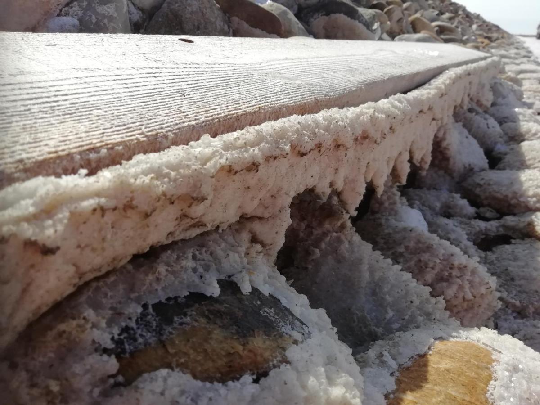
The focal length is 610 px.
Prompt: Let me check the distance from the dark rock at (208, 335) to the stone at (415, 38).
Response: 1.471 m

